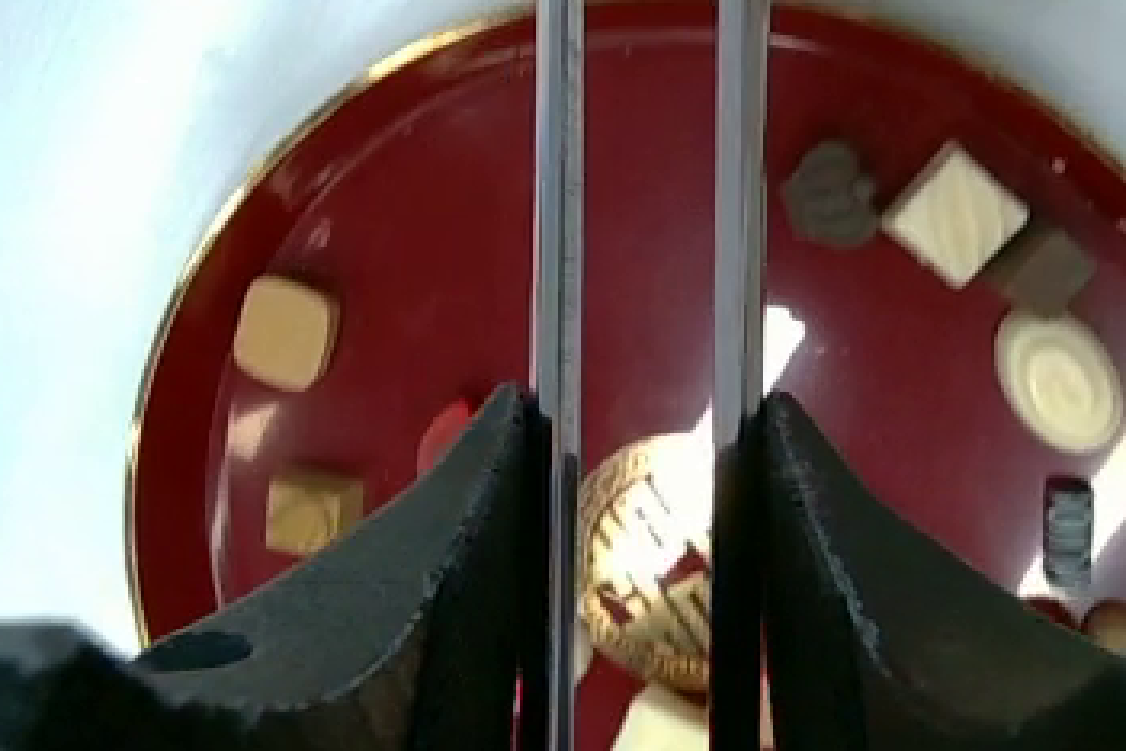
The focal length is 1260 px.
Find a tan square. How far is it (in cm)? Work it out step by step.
Pixel: (954, 216)
Opposite edges: (920, 257), (990, 177)
Span in the image = √((990 - 920)² + (257 - 177)²) = 106 px
Real span ≈ 2.5 cm
Distance = focal length × real span / span in the image = 1260 × 2.5 / 106 = 29.7 cm
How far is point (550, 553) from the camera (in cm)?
13.2
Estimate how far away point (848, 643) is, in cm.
7.7
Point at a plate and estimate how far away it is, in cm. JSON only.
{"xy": [389, 200], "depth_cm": 33.3}
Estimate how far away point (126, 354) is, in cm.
35.8
